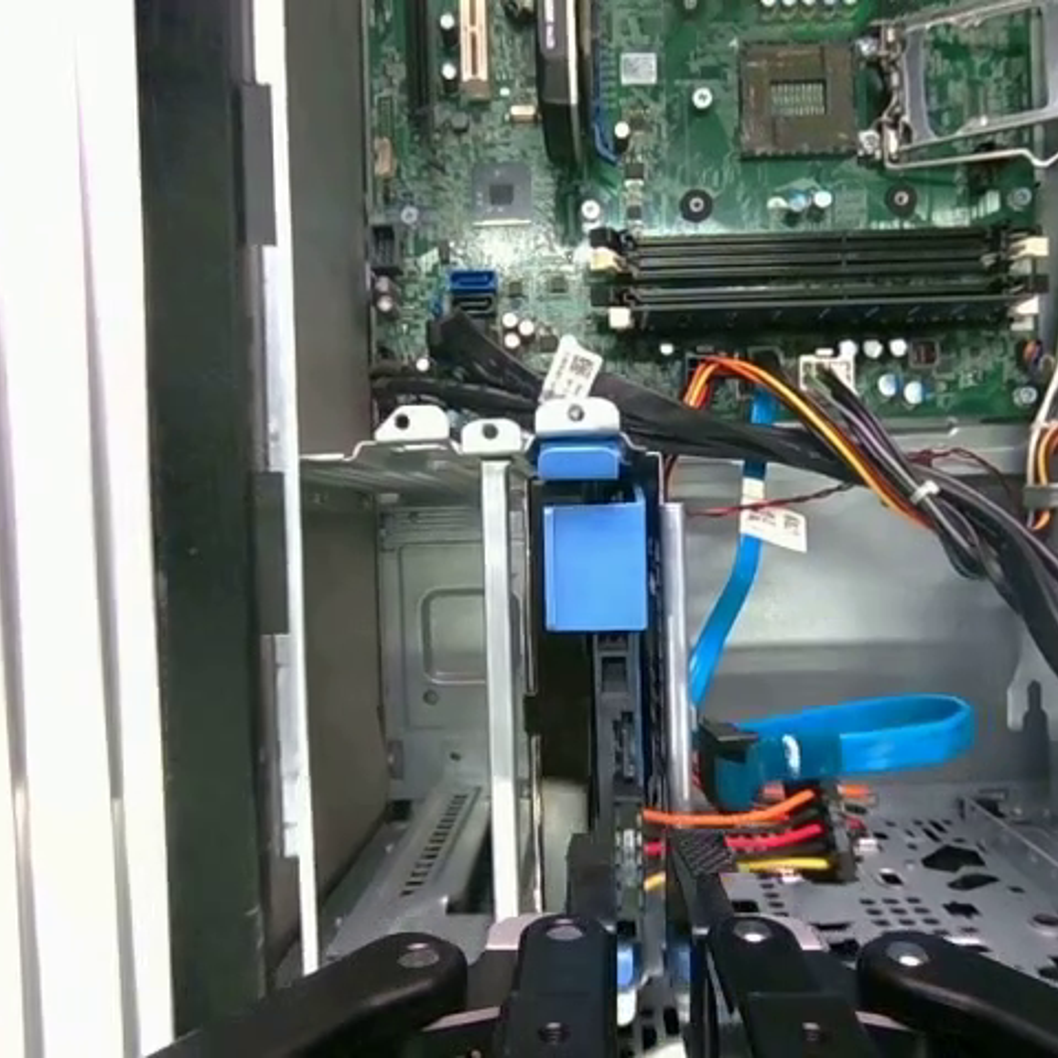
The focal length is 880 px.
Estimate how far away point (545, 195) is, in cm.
32.1
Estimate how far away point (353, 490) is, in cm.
29.5
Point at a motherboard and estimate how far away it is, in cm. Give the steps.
Pixel: (662, 181)
Opposite edges: (371, 210), (1037, 210)
Size in the image = 1037 - 371 = 666 px
Physical size ≈ 24.5 cm
Distance from the camera = focal length * physical size / size in the image = 880 * 24.5 / 666 = 32.4 cm
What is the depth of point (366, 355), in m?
0.31
